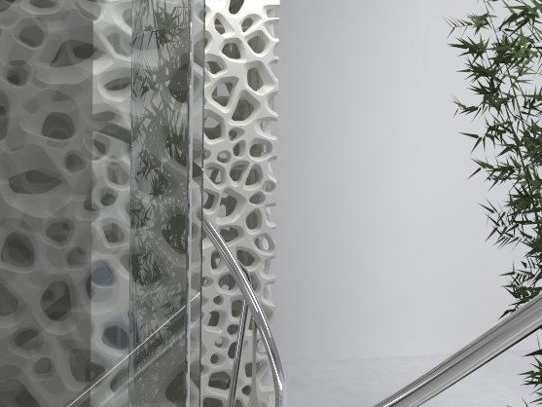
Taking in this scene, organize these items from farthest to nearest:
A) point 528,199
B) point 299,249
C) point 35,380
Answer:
point 299,249
point 528,199
point 35,380

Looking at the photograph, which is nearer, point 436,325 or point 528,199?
point 528,199

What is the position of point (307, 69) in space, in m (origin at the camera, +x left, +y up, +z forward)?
(-0.34, 1.27, 8.17)

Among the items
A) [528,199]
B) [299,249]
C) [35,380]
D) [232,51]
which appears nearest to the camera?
[35,380]

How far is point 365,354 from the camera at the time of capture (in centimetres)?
844

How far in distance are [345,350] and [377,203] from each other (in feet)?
4.80

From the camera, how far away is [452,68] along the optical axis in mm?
8524

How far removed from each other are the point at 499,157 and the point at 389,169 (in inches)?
47.7

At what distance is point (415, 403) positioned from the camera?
84.8 inches

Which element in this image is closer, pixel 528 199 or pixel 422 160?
pixel 528 199

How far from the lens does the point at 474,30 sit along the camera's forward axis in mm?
8566

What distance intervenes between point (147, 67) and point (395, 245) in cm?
765

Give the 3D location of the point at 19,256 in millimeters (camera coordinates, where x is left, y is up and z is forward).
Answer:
(267, -56, 938)

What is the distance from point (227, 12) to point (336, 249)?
3250mm

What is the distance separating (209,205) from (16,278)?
5944 mm

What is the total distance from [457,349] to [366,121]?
2.50 metres

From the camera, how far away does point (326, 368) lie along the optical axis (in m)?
7.99

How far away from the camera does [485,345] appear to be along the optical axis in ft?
6.32

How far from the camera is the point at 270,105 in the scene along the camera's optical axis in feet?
19.4

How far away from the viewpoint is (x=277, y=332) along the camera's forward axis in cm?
821

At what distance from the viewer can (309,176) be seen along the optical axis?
822cm

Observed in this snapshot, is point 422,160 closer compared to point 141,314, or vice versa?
point 141,314

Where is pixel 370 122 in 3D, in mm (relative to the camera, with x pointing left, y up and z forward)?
(-967, 790, 8345)
